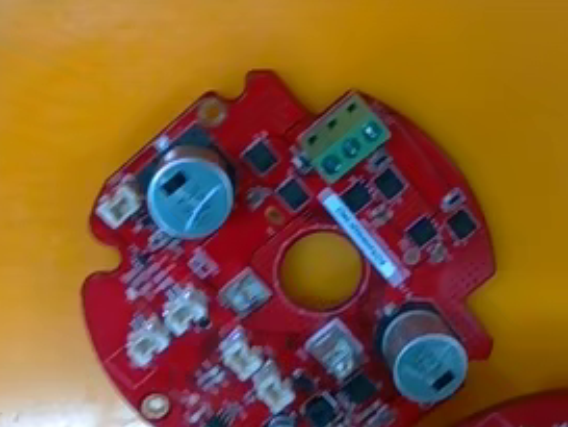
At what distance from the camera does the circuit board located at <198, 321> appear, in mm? 184
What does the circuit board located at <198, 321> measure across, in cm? 9.4
